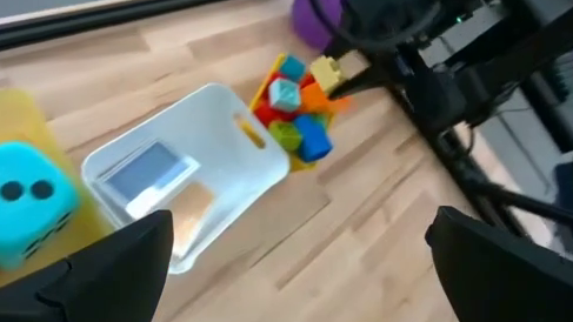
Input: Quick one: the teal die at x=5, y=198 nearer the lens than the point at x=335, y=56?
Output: yes
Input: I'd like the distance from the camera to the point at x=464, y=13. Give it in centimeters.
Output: It's roughly 31.6 centimeters from the lens.
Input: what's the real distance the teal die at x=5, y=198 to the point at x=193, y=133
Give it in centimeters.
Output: Just about 23.0 centimeters.
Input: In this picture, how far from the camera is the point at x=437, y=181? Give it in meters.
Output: Its depth is about 0.712 meters.
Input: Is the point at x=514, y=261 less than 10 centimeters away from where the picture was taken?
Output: yes
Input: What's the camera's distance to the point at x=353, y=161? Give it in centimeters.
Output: Its depth is about 62.1 centimeters.
